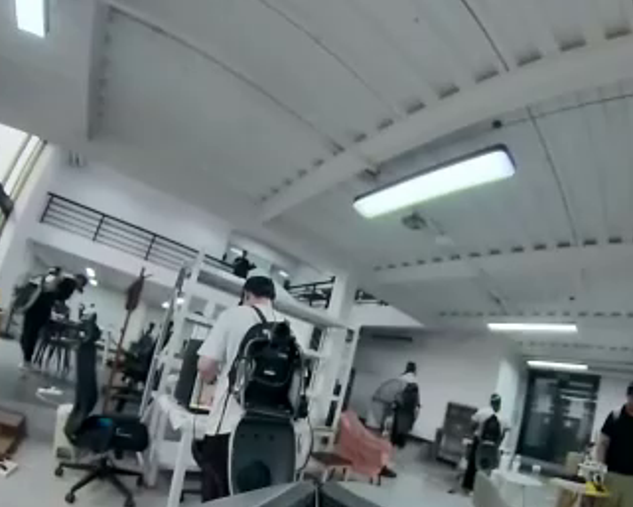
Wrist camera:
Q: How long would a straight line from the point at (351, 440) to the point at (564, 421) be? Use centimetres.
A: 531.8 cm
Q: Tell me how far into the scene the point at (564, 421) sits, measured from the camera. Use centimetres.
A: 452.2 cm
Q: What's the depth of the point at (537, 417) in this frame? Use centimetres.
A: 488.7 cm
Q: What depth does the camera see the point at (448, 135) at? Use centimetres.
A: 196.1 cm
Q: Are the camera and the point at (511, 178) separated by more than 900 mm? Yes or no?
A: Yes
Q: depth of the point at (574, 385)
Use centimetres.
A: 465.7 cm
